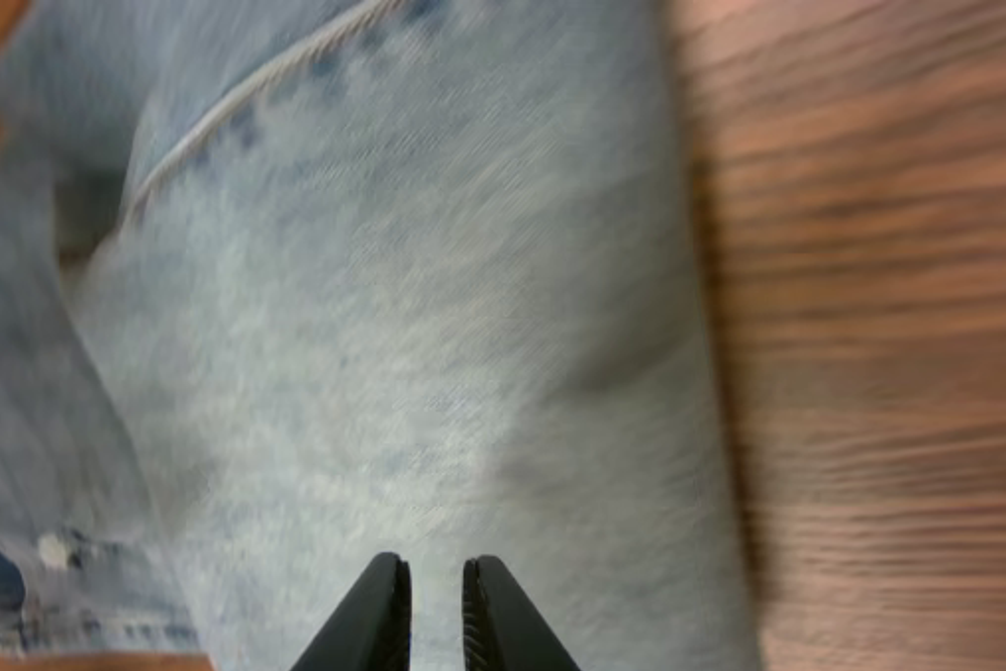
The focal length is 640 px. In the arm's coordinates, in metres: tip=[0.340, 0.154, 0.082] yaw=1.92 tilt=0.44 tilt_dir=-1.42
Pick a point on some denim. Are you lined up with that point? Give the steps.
Denim: at (357, 357)
Going straight down, the gripper lands at: (544, 426)
Error right in the image: about -0.043 m
Error up in the image: about 0.013 m
Image right, in the arm's axes = (cos(yaw), sin(yaw)) = (cos(1.92), sin(1.92)) = (-0.342, 0.940)
Image up, in the arm's axes = (-sin(yaw), cos(yaw)) = (-0.940, -0.342)
Move = error right * image right + error up * image up = -0.043 * (-0.342, 0.940) + 0.013 * (-0.940, -0.342) = (0.002, -0.045) m
Goal = tip + move = (0.340, 0.154) + (0.002, -0.045) = (0.342, 0.109) m
Distance to move = sqrt(0.002^2 + (-0.045)^2) = 0.045 m
Lined up (within 0.02 m)? 0.045 >= 0.02, so no
